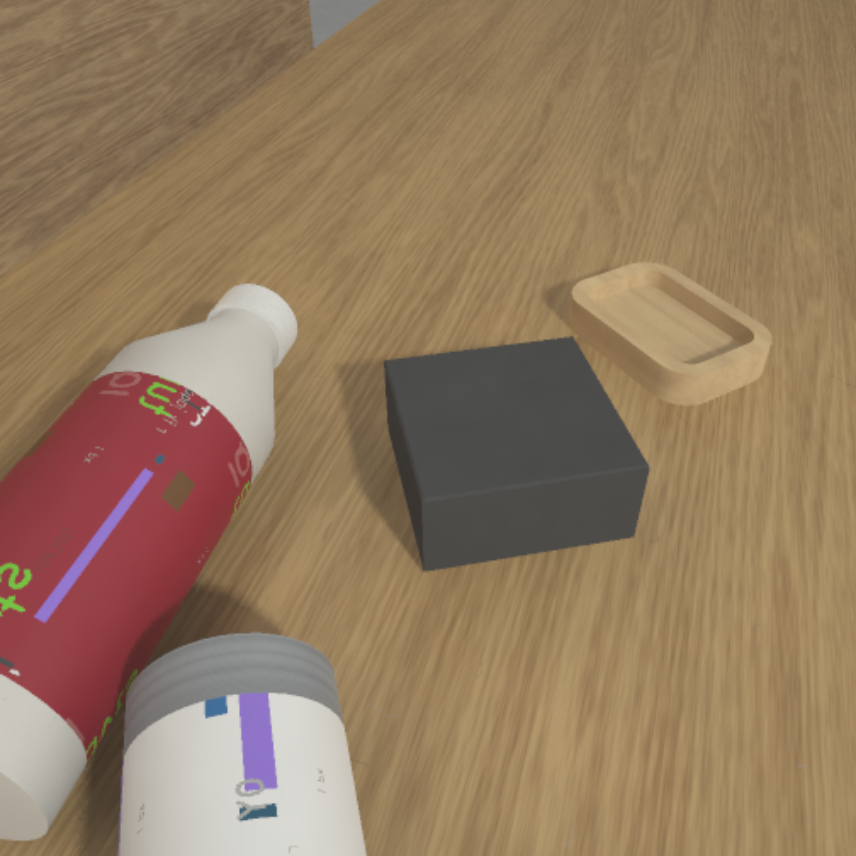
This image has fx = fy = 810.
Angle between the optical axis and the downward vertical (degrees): 49
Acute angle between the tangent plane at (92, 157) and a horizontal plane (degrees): 90
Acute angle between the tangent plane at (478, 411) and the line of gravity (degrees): 90
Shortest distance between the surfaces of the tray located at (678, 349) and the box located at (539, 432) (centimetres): 3
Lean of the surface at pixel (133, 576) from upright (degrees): 28
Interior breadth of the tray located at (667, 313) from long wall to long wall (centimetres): 4
